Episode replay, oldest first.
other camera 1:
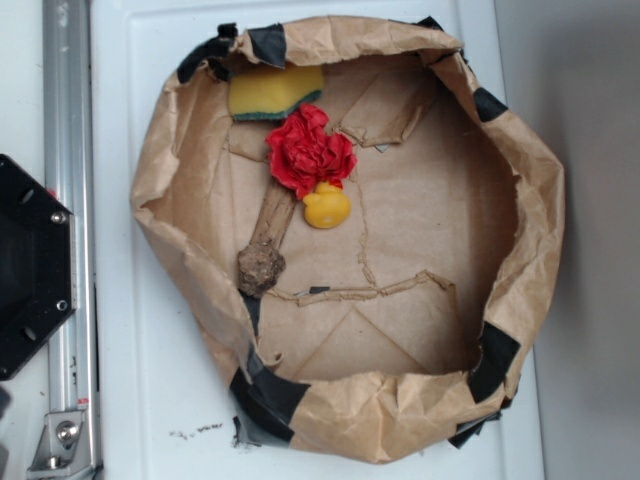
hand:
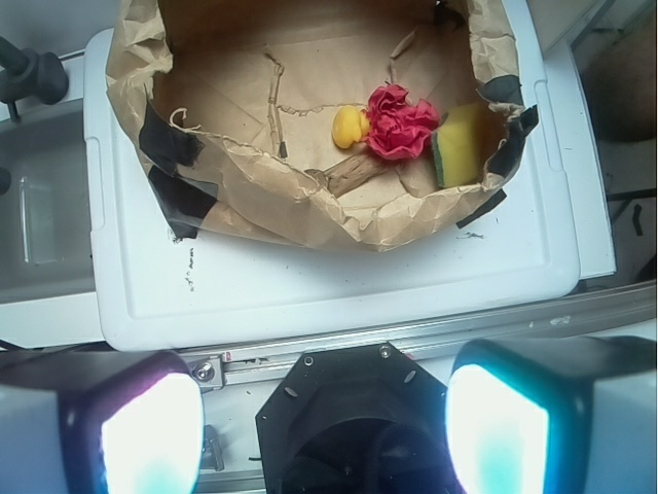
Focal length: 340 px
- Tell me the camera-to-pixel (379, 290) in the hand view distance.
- 28.0 cm
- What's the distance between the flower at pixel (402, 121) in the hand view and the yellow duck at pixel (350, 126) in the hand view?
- 4.1 cm
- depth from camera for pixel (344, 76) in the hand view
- 29.3 cm
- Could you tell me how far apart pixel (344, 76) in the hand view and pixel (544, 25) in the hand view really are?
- 18.4 cm
